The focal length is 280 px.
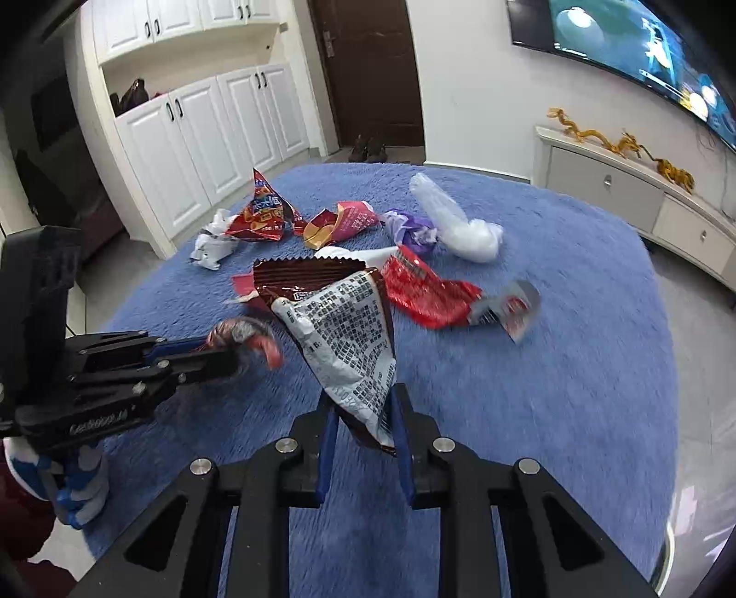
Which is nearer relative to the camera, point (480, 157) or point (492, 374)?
point (492, 374)

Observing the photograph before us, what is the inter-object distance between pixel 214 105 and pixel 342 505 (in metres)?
2.014

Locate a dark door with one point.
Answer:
(368, 69)

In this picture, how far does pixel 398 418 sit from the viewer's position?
91mm

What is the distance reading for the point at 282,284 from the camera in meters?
0.089

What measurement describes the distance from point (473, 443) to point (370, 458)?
2.15 inches

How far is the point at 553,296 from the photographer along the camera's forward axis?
0.181 meters

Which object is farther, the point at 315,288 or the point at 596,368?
the point at 596,368

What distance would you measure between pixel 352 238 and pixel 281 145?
6.967 feet

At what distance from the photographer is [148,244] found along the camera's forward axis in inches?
62.58

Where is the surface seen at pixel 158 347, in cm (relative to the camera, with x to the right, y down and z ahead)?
(-12.7, 1.7, 14.1)

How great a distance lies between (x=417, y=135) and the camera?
1811 mm

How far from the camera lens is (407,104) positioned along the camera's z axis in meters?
1.643

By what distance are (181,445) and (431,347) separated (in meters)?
0.180

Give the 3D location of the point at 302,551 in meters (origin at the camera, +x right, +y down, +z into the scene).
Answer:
(-0.030, 0.115, 0.103)

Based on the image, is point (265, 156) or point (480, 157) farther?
point (265, 156)

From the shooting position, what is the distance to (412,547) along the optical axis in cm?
10.0

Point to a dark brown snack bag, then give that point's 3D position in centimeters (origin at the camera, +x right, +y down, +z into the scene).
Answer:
(340, 322), at (-0.7, 0.1, 8.7)

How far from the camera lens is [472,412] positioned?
0.141 metres
